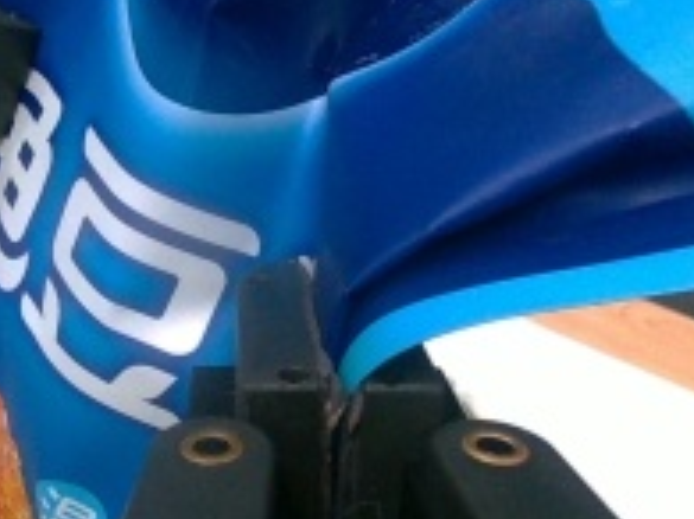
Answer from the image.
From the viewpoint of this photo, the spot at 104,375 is 12.8 centimeters away.
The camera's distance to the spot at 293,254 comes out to 10.5 centimeters.
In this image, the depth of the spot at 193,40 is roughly 11.6 centimeters.
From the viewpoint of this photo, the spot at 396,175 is 9.3 centimeters away.
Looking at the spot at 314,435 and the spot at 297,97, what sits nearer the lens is the spot at 314,435.
